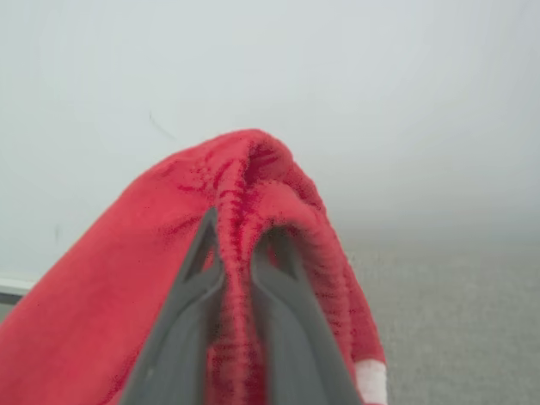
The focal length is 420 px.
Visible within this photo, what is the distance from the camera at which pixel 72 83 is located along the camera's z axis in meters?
0.409

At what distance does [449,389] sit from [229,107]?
0.290 metres

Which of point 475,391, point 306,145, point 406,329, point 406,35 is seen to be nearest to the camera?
point 475,391

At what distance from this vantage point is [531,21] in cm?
31.7

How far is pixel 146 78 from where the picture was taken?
39.2 centimetres

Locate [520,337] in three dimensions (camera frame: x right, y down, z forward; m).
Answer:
(0.133, 0.072, 0.230)

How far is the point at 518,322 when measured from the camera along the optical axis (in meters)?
0.238

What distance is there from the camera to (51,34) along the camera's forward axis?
0.383 m

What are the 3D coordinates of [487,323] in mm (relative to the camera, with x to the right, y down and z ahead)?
(120, 67, 239)

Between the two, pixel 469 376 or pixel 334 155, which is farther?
pixel 334 155

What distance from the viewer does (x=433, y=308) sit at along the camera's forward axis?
25.1 cm

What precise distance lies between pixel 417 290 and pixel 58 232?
0.470 m

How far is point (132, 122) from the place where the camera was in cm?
42.3

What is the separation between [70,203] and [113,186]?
7.7 cm

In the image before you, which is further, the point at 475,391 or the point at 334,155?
the point at 334,155

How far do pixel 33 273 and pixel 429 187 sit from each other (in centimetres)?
57.0

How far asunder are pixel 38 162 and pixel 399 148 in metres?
0.403

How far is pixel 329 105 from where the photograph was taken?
378 mm

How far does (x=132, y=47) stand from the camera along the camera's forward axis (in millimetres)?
378

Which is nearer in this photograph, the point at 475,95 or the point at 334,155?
the point at 475,95

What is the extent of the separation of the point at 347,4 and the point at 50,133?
0.338m

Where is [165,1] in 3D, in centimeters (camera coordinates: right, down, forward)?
(-8.8, -17.1, 34.9)

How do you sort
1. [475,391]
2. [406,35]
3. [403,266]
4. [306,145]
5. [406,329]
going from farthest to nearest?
[306,145], [406,35], [403,266], [406,329], [475,391]
